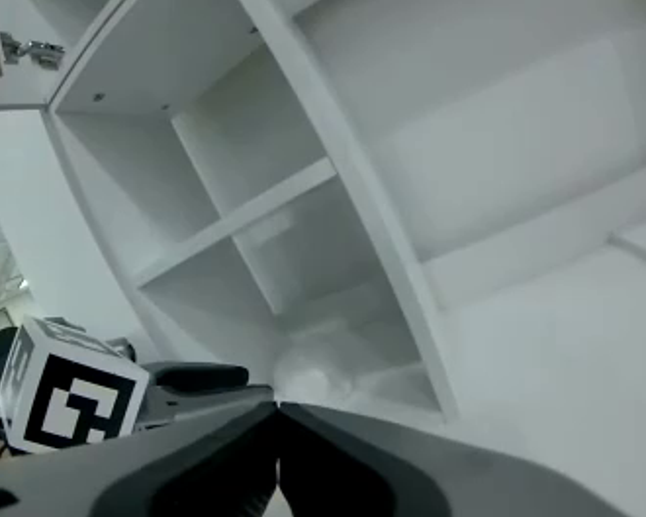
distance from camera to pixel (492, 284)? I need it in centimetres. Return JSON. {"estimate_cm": 43.6}
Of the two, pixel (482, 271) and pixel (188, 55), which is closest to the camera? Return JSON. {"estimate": "pixel (188, 55)"}
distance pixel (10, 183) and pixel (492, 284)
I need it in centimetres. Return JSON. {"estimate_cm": 154.0}
